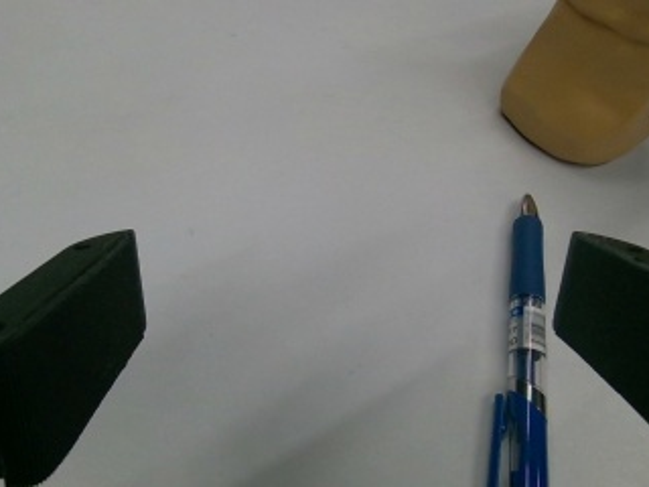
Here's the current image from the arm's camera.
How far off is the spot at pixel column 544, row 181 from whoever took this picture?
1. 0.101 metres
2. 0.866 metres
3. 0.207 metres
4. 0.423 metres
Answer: 3. 0.207 metres
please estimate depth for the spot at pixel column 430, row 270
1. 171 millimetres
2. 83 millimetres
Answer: 1. 171 millimetres
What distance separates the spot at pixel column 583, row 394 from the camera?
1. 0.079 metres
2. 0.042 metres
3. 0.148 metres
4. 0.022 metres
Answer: 3. 0.148 metres
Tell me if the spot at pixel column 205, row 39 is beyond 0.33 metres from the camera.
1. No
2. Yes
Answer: 1. No
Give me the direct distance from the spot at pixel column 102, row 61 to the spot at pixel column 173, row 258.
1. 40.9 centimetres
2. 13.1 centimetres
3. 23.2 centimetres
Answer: 2. 13.1 centimetres
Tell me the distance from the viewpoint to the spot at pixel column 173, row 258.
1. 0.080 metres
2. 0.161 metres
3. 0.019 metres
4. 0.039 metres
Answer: 2. 0.161 metres
